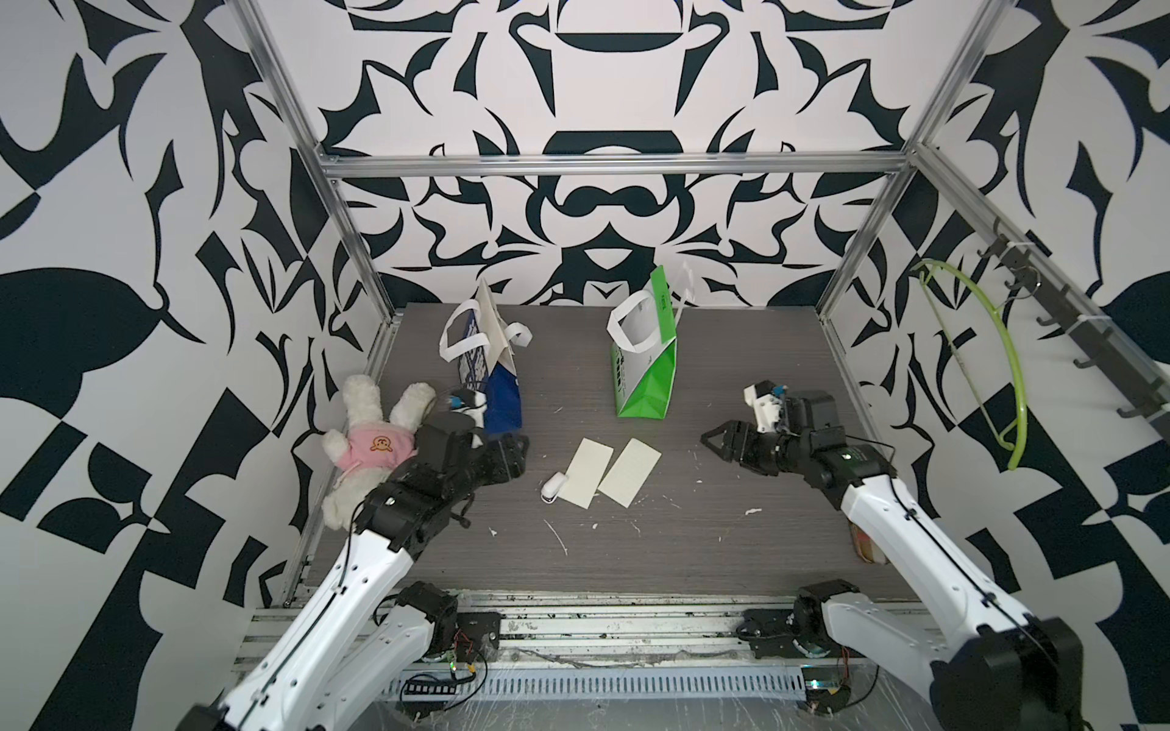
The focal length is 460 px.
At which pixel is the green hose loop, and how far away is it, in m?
(1002, 440), 0.712 m
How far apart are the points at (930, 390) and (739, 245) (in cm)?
50.6
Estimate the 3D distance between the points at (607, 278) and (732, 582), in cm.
75.1
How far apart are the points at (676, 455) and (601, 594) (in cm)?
30.7
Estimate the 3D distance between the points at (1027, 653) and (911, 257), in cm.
75.2
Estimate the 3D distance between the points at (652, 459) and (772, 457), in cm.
31.0
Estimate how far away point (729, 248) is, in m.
1.14
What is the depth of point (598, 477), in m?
0.93
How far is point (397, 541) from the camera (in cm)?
48.9
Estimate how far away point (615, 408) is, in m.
1.02
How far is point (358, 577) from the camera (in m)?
0.47
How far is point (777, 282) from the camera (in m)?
1.21
